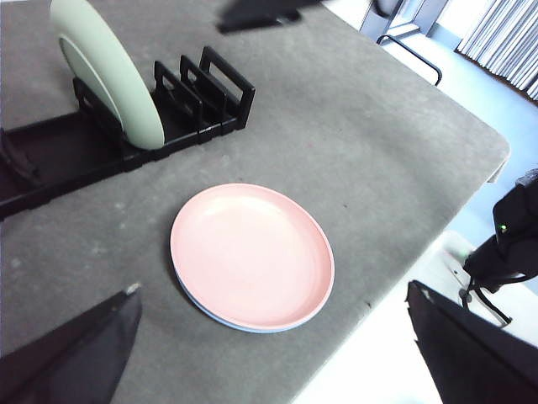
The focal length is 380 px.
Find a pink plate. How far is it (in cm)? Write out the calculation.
Location: (252, 257)
Endpoints: (171, 258), (333, 258)
Span in pixels = 333 - 171 = 162 px
Real span ~ 19.9 cm
Depth = focal length * real span / span in pixels = 380 * 19.9 / 162 = 46.7 cm
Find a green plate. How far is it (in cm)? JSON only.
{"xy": [109, 76], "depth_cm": 37.9}
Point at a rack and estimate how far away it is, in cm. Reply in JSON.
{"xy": [126, 135], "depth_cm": 46.9}
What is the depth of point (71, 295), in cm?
39.5
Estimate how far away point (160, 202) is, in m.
0.50
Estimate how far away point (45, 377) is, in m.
0.08
